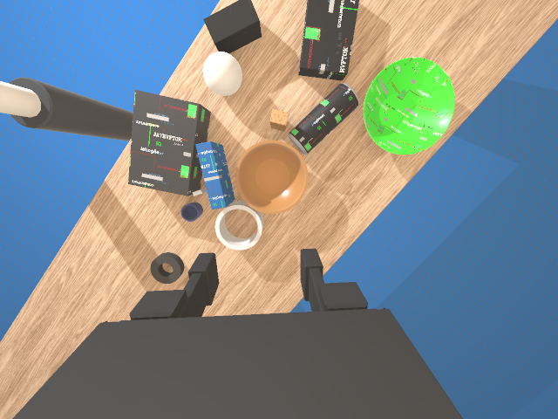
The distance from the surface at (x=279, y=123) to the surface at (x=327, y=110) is 3.6 inches.
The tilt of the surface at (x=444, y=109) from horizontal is 45 deg.
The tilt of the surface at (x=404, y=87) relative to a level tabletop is 38 deg.
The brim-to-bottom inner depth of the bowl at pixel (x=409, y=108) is 1.6 inches.
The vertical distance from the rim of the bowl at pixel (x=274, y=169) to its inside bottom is 1.9 inches.
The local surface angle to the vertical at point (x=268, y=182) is 90 deg.
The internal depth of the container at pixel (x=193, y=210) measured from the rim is 1.0 inches.
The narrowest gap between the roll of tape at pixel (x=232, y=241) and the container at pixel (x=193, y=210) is 1.6 inches.
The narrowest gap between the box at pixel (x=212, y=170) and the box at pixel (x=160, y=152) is 0.3 inches.
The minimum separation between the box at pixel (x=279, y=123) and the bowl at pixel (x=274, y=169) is 1.0 inches.
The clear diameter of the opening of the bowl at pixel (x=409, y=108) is 6.3 inches.
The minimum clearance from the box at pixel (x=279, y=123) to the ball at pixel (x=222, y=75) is 3.0 inches.
